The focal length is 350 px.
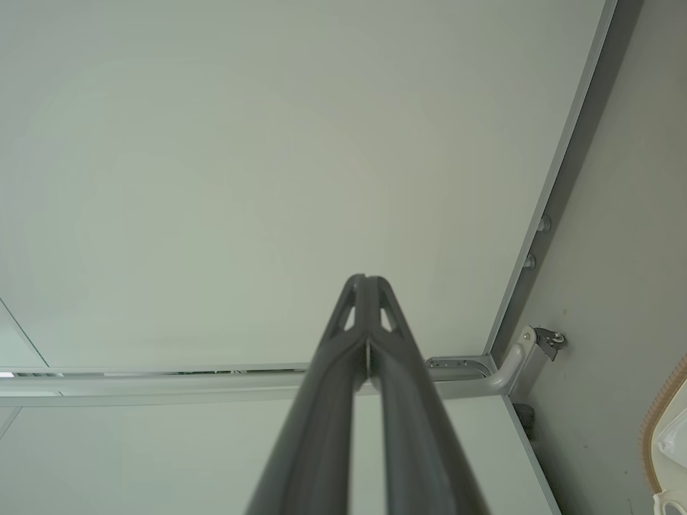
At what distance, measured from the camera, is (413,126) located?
0.570 meters

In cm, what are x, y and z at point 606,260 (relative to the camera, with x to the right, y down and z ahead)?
(44.8, 0.6, 57.1)

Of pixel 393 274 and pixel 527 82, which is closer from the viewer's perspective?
pixel 527 82

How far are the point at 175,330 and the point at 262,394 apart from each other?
24.3 centimetres

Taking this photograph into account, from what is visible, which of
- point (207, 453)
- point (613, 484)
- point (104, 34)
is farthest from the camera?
point (207, 453)

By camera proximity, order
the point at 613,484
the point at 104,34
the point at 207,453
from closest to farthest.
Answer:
the point at 104,34 < the point at 613,484 < the point at 207,453

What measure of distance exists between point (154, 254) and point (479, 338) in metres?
0.751

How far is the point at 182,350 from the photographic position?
2.731ft

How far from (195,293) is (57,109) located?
0.391m

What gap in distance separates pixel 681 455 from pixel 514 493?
0.369 meters

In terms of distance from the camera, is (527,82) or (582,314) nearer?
(527,82)

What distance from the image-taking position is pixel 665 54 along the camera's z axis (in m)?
0.452

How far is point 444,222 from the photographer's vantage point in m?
0.669

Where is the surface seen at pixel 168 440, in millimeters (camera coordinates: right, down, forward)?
(-342, 359, 686)

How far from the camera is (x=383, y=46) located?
505 mm

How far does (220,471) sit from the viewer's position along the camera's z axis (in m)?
0.645

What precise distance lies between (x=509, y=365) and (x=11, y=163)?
0.999 metres

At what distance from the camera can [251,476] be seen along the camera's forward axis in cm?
63.4

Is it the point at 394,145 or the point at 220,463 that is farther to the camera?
the point at 220,463

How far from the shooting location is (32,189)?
598 millimetres

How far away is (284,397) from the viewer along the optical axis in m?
0.757

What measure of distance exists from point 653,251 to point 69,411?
110.2 centimetres

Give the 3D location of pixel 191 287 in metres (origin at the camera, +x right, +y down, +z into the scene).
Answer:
(-0.312, 0.062, 0.730)
